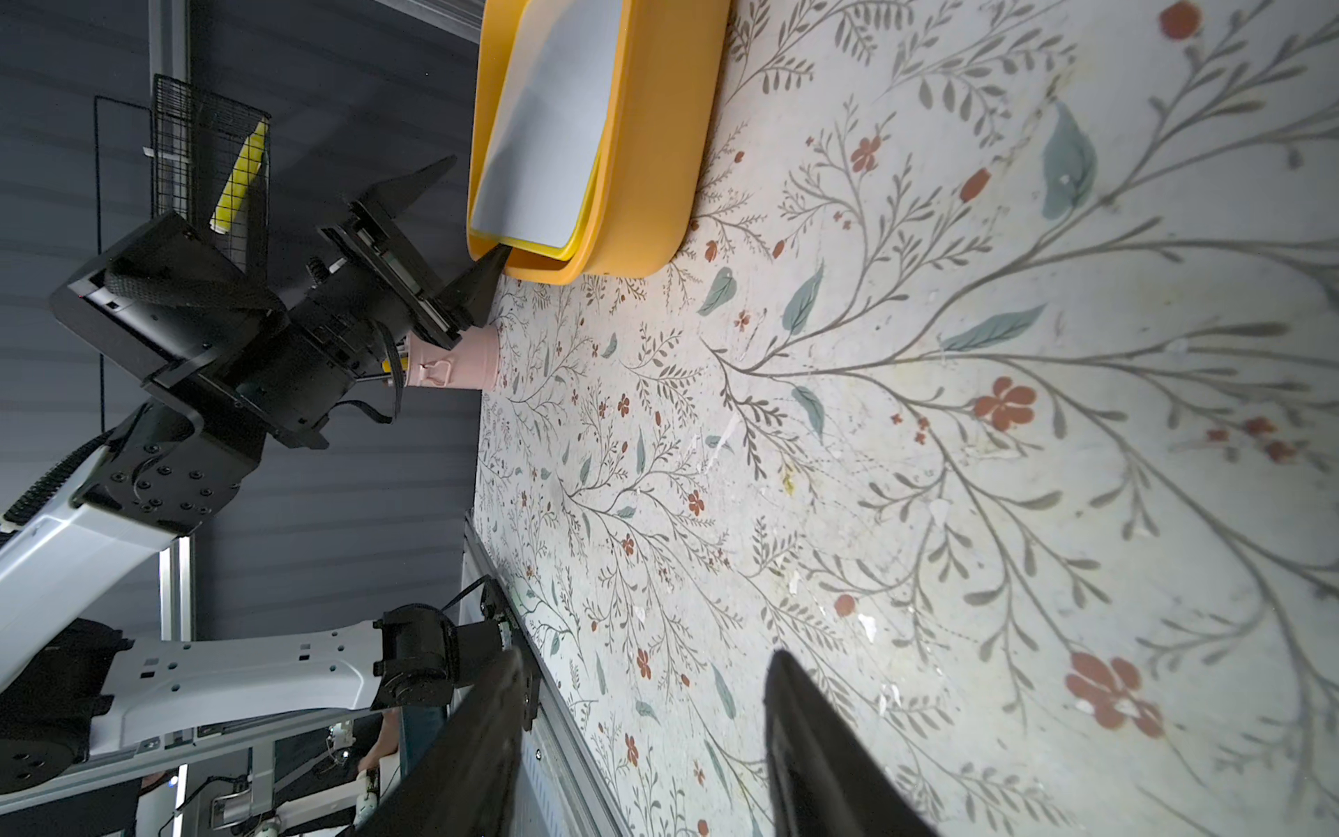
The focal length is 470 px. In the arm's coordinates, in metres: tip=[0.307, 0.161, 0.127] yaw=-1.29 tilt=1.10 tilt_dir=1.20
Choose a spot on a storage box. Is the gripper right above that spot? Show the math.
Storage box: at (653, 146)
Going straight down, the gripper lands at: (948, 595)
Error right in the image ≈ -0.107 m
Error up in the image ≈ 0.193 m
Image right, in the arm's axes = (cos(yaw), sin(yaw)) = (cos(-1.29), sin(-1.29)) = (0.277, -0.961)
Image up, in the arm's axes = (-sin(yaw), cos(yaw)) = (0.961, 0.277)
Move = error right × image right + error up × image up = -0.107 × (0.277, -0.961) + 0.193 × (0.961, 0.277) = (0.156, 0.156) m
New position = tip + move = (0.307, 0.161) + (0.156, 0.156) = (0.463, 0.317) m
Length of the move = √(0.156² + 0.156²) = 0.221 m
Lined up (within 0.02 m)? 0.221 ≥ 0.02, so no
